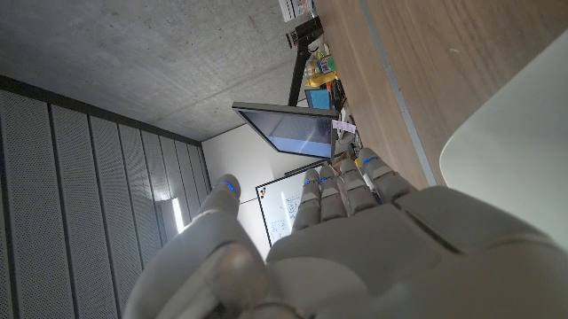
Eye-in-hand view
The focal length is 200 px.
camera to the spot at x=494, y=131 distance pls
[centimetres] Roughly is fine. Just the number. 12
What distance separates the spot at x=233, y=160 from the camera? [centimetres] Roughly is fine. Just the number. 248
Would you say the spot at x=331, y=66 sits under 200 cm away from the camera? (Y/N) Y
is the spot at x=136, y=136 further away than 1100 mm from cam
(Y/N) Y
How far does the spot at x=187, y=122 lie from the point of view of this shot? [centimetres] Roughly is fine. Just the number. 206
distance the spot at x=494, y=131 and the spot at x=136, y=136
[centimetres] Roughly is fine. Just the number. 215
